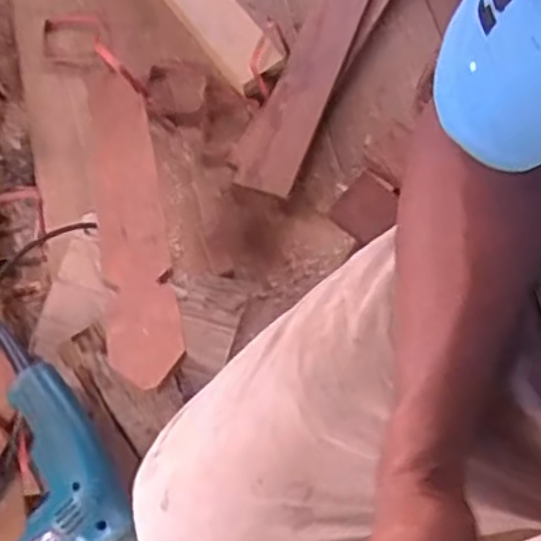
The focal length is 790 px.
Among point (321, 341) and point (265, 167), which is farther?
point (265, 167)

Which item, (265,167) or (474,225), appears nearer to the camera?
(474,225)

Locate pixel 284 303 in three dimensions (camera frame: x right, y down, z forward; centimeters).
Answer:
(1.5, 3.5, 84.7)

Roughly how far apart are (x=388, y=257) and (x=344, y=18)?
1.579 feet

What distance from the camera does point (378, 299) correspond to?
51.1 centimetres

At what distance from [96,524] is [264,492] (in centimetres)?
15.9

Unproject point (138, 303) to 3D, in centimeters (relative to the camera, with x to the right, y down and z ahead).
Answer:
(-11.7, 2.9, 70.2)

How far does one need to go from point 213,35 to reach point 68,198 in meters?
0.26

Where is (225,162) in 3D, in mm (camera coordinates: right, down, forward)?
(-52, -124, 911)

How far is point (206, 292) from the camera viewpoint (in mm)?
850

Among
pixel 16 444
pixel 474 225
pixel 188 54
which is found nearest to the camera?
pixel 474 225

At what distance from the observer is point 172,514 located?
525 mm

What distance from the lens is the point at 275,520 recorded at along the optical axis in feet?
1.66

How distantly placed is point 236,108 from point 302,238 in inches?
7.46

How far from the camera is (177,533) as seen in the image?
52.0 cm

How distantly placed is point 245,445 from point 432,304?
0.16 m

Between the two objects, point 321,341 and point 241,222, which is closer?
point 321,341

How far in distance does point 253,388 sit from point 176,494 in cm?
8.6

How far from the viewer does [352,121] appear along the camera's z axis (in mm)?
902

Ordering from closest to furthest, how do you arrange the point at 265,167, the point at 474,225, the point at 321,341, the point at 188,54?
the point at 474,225
the point at 321,341
the point at 265,167
the point at 188,54

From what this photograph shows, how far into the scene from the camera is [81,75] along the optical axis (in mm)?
952

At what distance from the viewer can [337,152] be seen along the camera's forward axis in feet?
2.93

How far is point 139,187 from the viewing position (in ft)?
2.62
